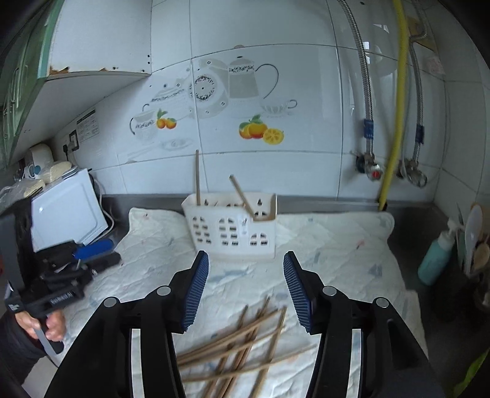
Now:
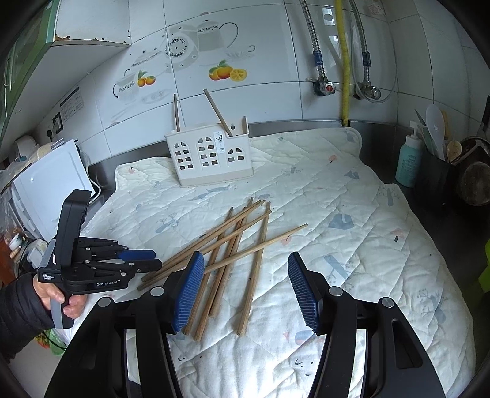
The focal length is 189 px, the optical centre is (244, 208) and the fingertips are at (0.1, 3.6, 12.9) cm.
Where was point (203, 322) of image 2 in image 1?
out of view
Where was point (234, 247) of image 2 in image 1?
[242, 359]
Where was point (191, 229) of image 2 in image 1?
[204, 323]
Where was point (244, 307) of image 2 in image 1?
out of view
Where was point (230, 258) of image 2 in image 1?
[237, 371]
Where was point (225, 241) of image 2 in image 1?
[234, 352]
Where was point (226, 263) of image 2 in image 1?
[233, 375]
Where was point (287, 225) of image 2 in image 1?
[297, 340]
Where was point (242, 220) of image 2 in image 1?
[253, 331]
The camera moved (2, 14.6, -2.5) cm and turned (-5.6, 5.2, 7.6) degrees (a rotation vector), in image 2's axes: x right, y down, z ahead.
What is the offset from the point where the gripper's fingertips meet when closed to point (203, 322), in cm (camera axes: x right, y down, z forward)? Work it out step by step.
Match in image 1: out of view, so can't triangulate
Depth by eye ~ 17.4 cm
Right of the camera ~ -4.4 cm
Down from the camera ~ 12.3 cm
Offset = (right, down, depth) - fingertips = (-4.4, 12.3, 17.4) - (0.1, 3.6, 12.9) = (-4.5, 8.7, 4.5) cm
Between the fingers? no
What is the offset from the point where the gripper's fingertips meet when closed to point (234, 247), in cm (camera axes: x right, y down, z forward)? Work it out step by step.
Match in image 1: (242, 359)
Lens distortion: too large to triangulate
Depth by eye ~ 26.4 cm
Right of the camera = (x - centre x) * depth / focal length = (234 - 244) * 26.4 / 189 = -1.4 cm
Down from the camera = (y - centre y) * depth / focal length = (247 - 208) * 26.4 / 189 = 5.4 cm
Offset = (right, down, depth) - fingertips = (-1.4, 5.4, 26.4) - (0.1, 3.6, 12.9) = (-1.5, 1.8, 13.5) cm
Between the fingers? no
